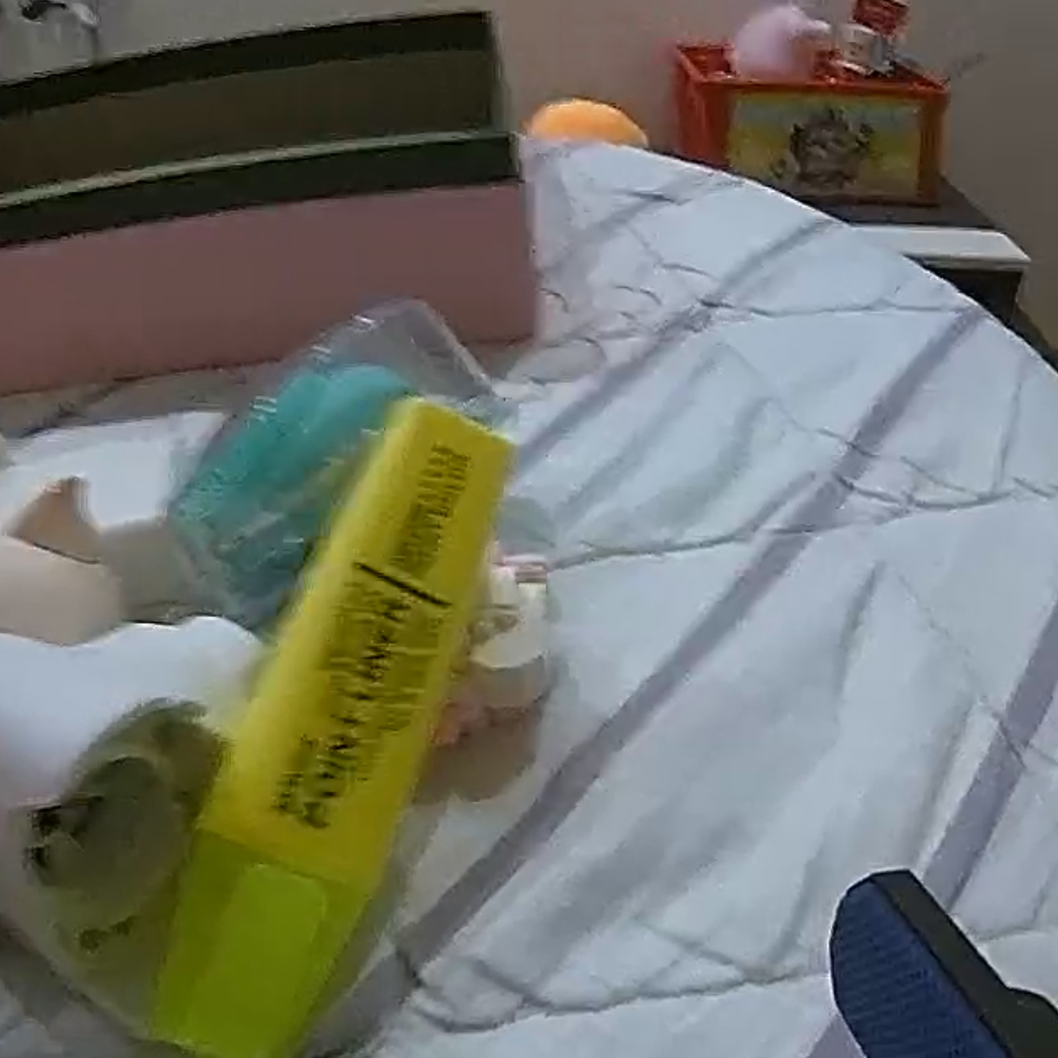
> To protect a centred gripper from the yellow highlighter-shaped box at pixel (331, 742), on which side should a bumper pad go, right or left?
Left.
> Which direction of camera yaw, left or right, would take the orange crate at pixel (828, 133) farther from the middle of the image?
Left.
